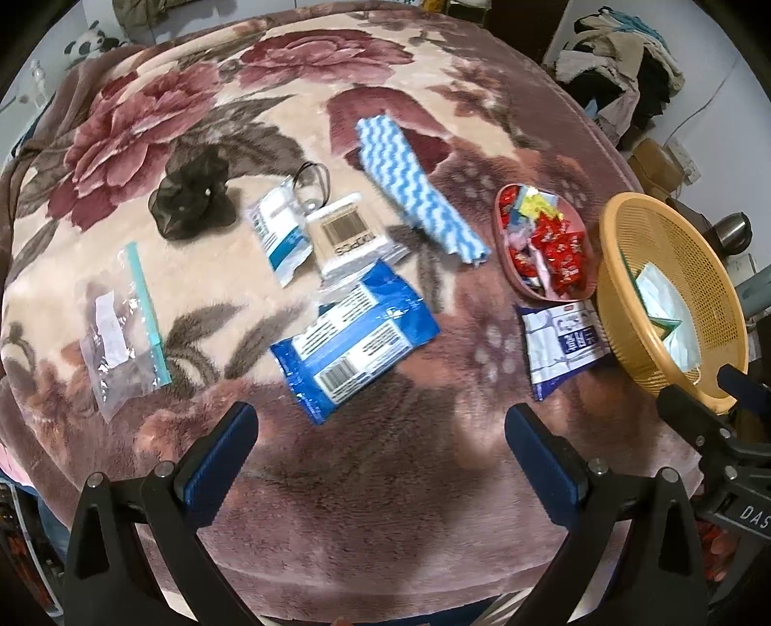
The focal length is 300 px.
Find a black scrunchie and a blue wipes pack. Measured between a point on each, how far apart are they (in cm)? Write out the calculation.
Black scrunchie: at (190, 200), depth: about 22.6 cm
Blue wipes pack: at (354, 337), depth: about 22.0 cm
Difference across the image: about 21.1 cm
Depth difference = 22.6 - 22.0 = 0.6 cm
Straight-line distance = sqrt(difference across the image^2 + depth difference^2) = sqrt(21.1^2 + 0.6^2) = 21.1 cm
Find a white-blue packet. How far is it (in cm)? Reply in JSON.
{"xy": [564, 342], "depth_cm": 25.3}
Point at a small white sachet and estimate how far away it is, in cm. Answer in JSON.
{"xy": [279, 236], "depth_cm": 24.6}
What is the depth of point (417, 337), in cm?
22.3
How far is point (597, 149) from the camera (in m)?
0.384
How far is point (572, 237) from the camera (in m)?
0.304
